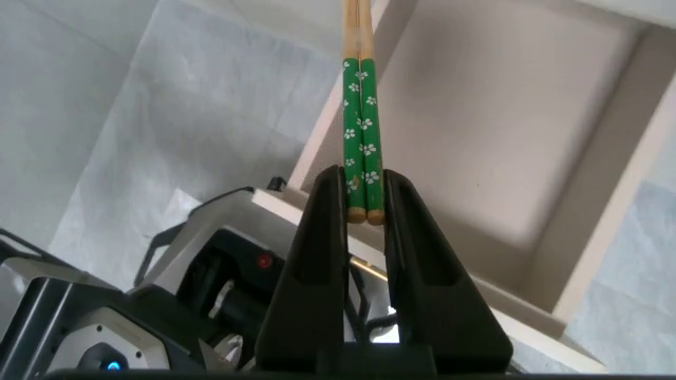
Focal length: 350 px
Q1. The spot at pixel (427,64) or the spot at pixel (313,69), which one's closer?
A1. the spot at pixel (427,64)

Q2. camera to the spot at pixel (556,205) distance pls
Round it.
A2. 49 cm

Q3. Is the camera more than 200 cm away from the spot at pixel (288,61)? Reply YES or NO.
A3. NO

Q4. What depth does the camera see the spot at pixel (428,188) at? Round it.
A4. 56 cm

